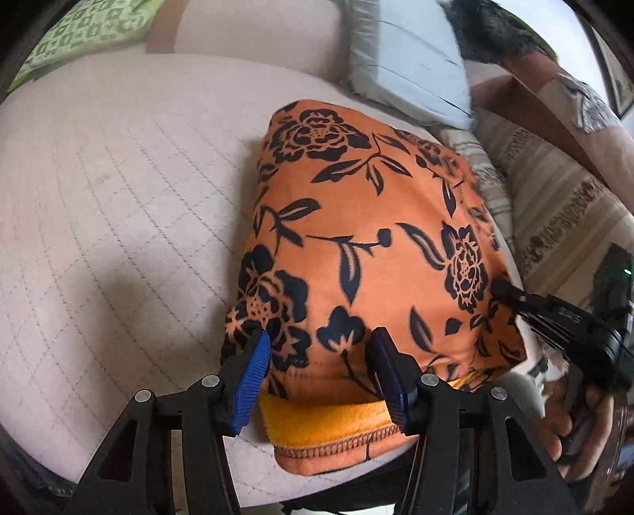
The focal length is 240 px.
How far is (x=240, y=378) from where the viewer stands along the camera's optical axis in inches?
2.95

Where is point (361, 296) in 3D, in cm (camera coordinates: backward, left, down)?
(-11.6, -2.1, 1.4)

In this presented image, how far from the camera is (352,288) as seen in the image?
0.12 m

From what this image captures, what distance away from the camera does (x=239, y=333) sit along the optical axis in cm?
11.5

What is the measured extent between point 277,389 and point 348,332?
4.4 centimetres

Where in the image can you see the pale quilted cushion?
[118,221]

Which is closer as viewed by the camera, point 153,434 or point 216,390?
point 153,434

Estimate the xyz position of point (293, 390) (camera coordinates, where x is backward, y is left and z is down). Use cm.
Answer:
(-10.5, 1.1, 5.8)

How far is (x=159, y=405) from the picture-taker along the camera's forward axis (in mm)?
61

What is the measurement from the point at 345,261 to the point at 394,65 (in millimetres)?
575

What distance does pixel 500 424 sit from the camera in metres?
0.05

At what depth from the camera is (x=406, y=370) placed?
3.11 inches

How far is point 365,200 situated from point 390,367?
8.9 centimetres

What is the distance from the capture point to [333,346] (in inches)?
4.24

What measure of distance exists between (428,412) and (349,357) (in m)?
0.05

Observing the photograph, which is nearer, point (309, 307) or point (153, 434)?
point (153, 434)

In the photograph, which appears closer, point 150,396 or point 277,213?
point 150,396

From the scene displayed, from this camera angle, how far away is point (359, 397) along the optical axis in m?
0.11

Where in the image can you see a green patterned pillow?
(87, 31)

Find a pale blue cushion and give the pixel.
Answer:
(408, 67)
